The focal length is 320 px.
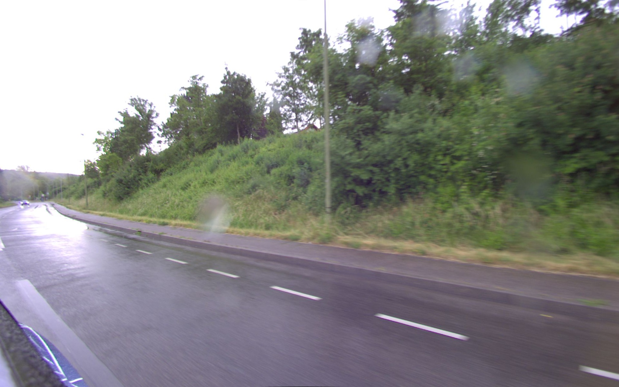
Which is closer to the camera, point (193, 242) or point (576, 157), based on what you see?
point (576, 157)

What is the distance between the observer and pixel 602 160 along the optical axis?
6.49 meters

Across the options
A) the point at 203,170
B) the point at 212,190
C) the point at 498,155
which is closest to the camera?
the point at 498,155

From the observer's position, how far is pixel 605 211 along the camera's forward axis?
644 centimetres

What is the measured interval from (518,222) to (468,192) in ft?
4.09

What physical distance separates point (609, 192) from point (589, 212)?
0.91m

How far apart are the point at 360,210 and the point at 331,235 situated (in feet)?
7.08

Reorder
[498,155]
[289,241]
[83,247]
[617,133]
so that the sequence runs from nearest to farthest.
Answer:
[617,133] < [498,155] < [289,241] < [83,247]

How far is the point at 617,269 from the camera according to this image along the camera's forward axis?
5138 millimetres

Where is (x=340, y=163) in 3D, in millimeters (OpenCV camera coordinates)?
(1096, -867, 9914)

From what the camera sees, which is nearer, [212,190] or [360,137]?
[360,137]

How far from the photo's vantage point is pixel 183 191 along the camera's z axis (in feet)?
69.9

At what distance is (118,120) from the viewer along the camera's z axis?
38.8 metres

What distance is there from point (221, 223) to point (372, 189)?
22.2 ft

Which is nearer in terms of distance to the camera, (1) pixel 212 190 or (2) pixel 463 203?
(2) pixel 463 203

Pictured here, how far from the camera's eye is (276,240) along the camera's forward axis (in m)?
9.80

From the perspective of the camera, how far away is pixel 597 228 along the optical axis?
6.26 meters

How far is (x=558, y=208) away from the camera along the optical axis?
7015 millimetres

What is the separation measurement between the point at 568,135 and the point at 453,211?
9.47ft

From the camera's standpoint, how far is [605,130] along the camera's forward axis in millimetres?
6709

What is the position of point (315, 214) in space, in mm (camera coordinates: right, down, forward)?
(388, 777, 11764)

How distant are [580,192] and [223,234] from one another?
1023 cm

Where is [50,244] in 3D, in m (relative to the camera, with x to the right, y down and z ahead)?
(-8.57, 1.72, 10.85)
